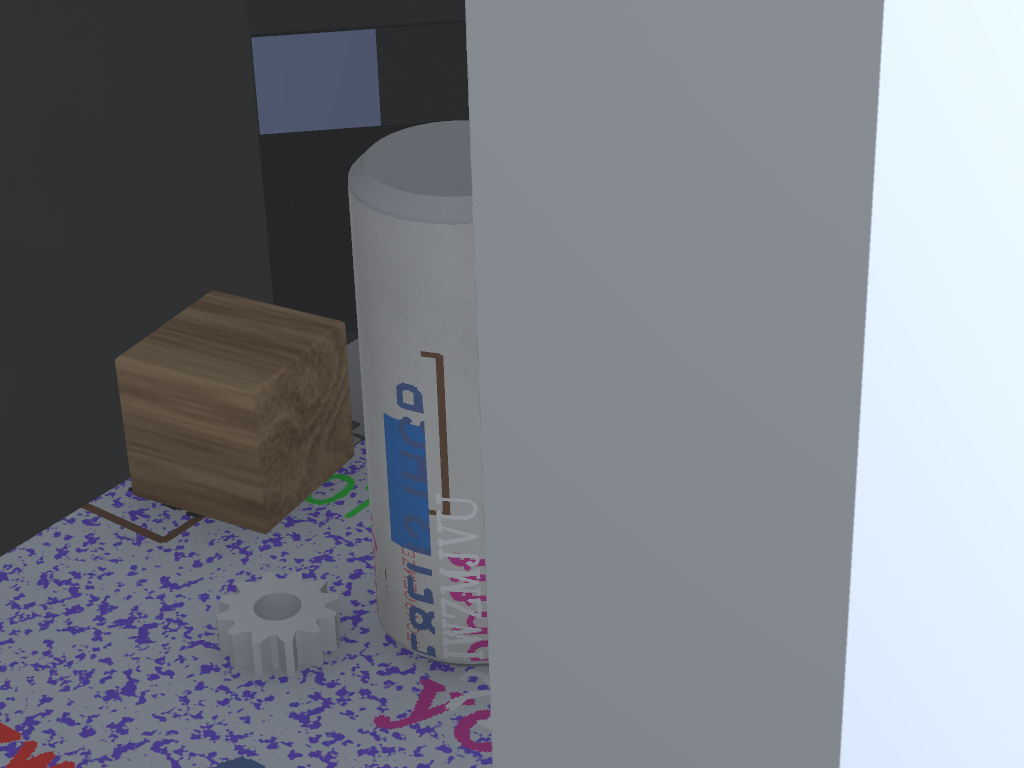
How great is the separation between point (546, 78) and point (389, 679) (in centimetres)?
24.6

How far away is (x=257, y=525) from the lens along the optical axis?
59.5cm

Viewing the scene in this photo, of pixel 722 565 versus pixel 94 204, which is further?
pixel 94 204

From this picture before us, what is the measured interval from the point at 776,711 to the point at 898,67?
123mm

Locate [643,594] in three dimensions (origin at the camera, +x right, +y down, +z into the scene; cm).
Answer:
(2.3, 3.7, 36.8)

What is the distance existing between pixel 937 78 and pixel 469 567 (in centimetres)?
25.0

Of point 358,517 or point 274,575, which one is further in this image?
point 358,517

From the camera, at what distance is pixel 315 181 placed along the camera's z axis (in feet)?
6.13

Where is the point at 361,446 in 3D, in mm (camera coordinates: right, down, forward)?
(-46, 19, 638)

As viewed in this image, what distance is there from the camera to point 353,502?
2.002 feet

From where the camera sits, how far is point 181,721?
1.720ft

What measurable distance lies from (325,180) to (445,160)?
1.39 m

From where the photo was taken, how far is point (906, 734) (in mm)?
355

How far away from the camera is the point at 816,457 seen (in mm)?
338

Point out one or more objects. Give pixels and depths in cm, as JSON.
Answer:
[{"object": "gear", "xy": [279, 623], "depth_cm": 54.1}]

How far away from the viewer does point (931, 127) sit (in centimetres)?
30.2

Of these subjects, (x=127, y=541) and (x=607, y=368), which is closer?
(x=607, y=368)

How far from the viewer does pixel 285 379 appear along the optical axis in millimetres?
586
